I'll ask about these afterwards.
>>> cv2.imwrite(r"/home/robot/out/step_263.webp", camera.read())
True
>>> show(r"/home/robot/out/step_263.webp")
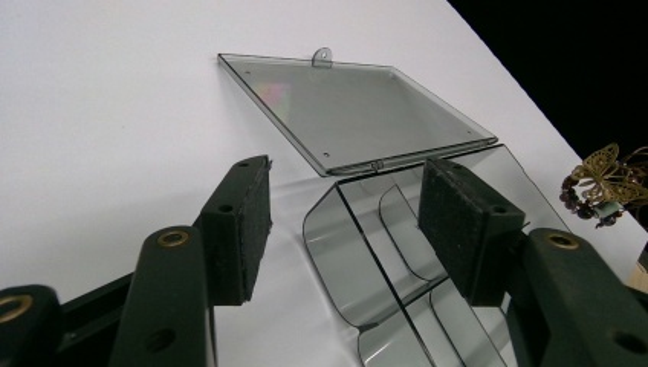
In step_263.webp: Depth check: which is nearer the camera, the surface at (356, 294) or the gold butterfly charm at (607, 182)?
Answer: Going with the surface at (356, 294).
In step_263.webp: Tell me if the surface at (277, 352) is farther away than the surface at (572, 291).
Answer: yes
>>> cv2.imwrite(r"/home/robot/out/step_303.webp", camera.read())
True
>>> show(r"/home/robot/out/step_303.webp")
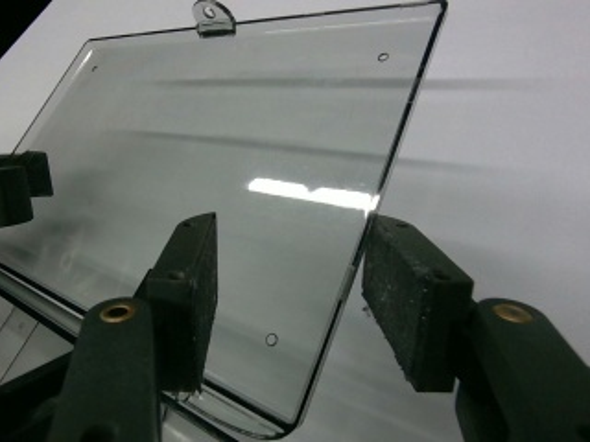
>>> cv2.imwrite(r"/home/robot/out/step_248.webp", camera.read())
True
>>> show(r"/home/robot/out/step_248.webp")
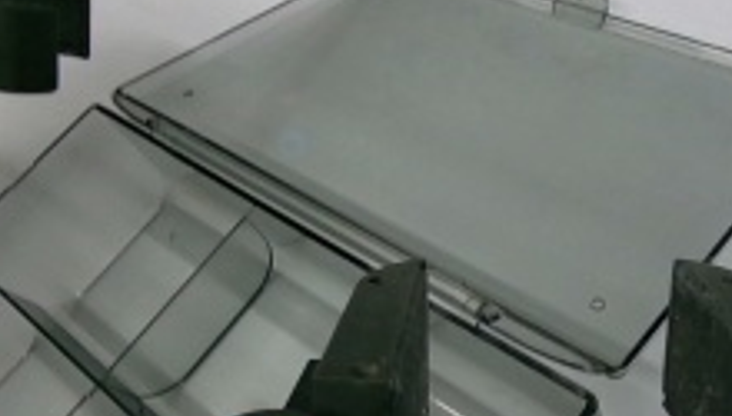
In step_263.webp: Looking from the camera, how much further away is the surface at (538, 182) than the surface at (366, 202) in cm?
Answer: The surface at (538, 182) is 15.8 centimeters farther back.
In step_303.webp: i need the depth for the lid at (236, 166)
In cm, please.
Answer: About 18.8 centimeters.
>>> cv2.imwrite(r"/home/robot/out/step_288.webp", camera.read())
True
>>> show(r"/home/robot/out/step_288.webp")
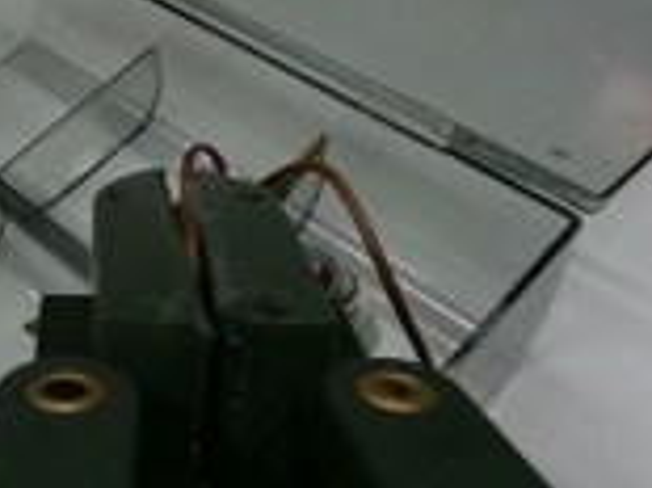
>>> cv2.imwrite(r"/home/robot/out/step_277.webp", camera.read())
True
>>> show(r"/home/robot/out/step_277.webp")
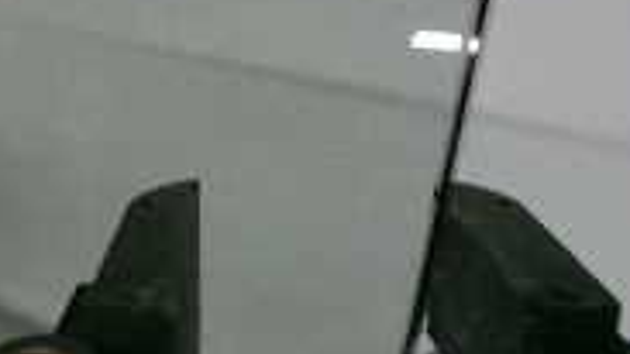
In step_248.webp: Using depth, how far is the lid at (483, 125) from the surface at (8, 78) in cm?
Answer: Around 13.3 centimeters, point to point.
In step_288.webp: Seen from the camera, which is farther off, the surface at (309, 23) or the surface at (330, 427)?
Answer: Looks like the surface at (309, 23).
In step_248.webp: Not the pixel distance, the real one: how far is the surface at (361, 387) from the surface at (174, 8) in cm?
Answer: 30.0 centimeters or so.
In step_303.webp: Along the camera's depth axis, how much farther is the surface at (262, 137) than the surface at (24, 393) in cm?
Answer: My estimate is 13.4 centimeters.
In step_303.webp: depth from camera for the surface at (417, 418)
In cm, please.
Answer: About 11.6 centimeters from the camera.
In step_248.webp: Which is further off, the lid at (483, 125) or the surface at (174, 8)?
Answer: The surface at (174, 8) is more distant.
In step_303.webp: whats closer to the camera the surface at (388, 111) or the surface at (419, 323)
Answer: the surface at (419, 323)
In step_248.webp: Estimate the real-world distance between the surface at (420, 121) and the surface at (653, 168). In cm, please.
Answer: roughly 8.1 centimeters
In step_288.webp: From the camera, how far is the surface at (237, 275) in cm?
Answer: Maybe 8.4 centimeters.
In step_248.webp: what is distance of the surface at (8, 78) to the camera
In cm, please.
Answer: It's roughly 21.0 centimeters from the lens.
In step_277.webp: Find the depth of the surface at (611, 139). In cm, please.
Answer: About 22.1 centimeters from the camera.
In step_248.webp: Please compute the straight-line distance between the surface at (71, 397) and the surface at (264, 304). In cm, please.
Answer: 6.7 centimeters
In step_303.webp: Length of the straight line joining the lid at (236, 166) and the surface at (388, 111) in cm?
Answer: That's roughly 7.1 centimeters.
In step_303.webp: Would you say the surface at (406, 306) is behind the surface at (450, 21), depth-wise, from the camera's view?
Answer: no
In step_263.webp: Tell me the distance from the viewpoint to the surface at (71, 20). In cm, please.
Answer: It's about 17.8 centimeters away.
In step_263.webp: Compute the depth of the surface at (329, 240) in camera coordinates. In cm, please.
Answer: The surface at (329, 240) sits about 15.7 centimeters away.
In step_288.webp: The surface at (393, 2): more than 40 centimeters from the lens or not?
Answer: no
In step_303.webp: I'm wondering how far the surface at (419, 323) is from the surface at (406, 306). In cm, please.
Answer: Close to 0.5 centimeters.
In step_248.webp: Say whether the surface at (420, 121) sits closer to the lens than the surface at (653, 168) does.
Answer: no
